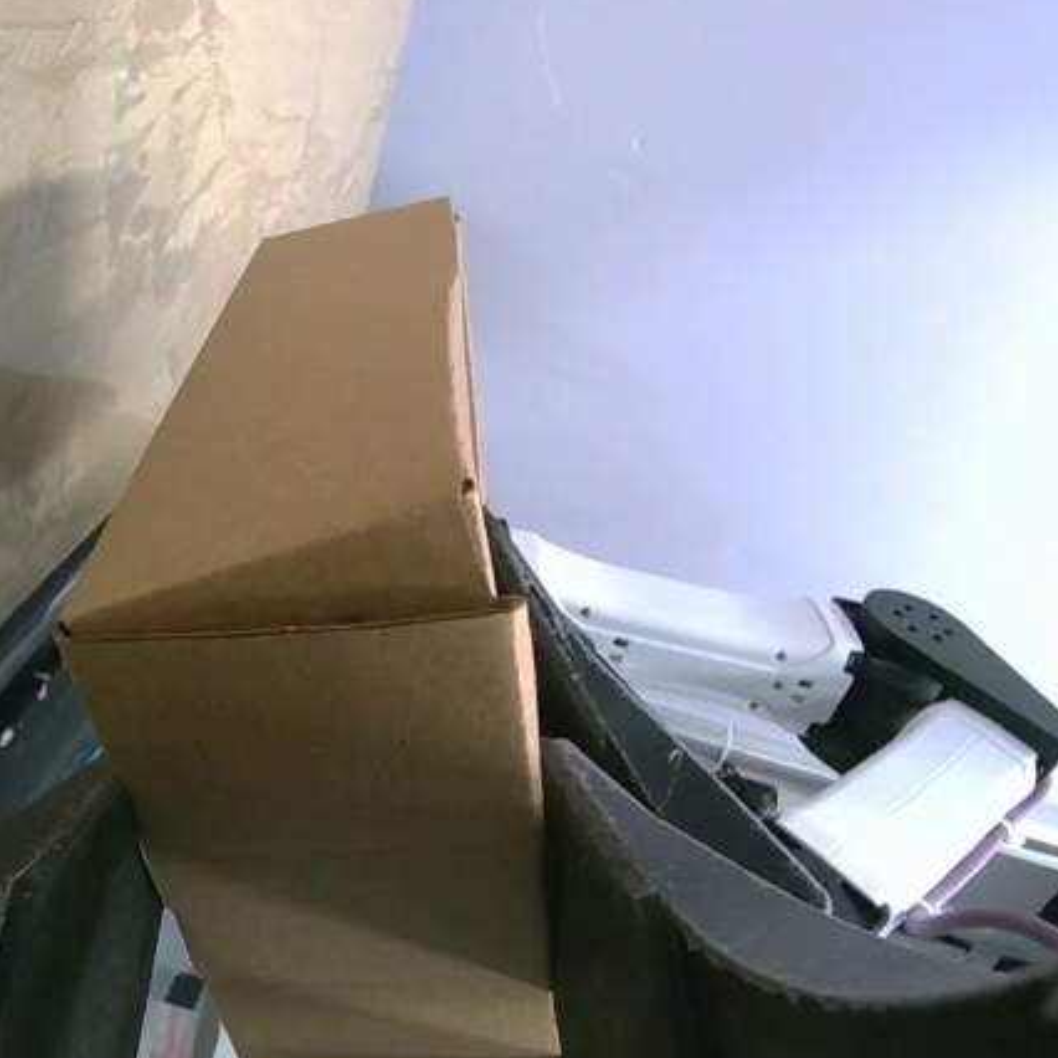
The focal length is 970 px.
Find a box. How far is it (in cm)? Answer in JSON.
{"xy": [299, 656], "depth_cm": 10.6}
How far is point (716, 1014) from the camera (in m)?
0.065
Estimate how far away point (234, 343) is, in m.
0.169
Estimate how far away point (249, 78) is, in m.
0.349
